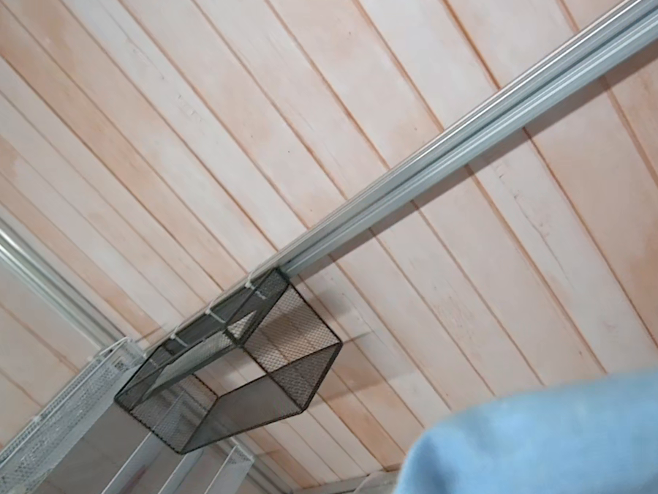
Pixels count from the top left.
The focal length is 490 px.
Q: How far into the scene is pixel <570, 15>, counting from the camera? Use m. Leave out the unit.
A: 0.382
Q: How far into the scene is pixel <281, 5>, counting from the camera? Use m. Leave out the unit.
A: 0.493
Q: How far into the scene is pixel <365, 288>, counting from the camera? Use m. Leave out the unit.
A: 0.632
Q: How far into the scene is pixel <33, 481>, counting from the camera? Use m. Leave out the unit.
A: 0.716
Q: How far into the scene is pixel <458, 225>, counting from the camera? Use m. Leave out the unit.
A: 0.524
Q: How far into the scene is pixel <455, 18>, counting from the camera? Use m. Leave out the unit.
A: 0.424
